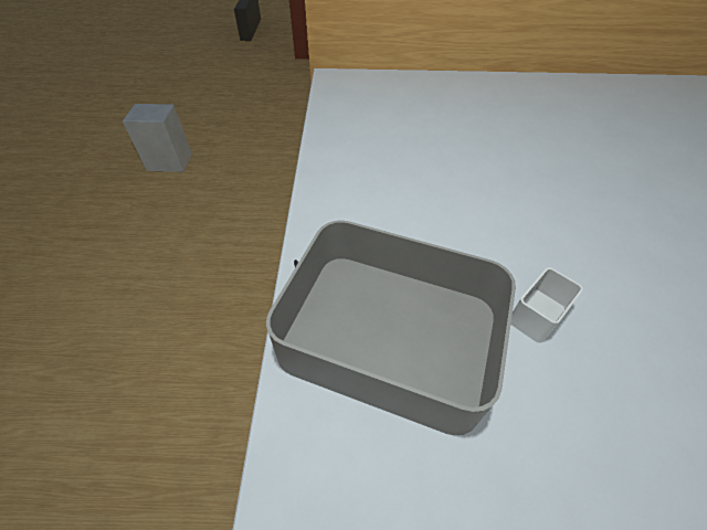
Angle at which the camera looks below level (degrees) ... 51°
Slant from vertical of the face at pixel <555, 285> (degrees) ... 0°
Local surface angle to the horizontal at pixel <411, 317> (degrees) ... 0°
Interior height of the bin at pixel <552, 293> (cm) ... 4.8 centimeters
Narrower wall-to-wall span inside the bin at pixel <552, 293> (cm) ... 4.6 centimeters
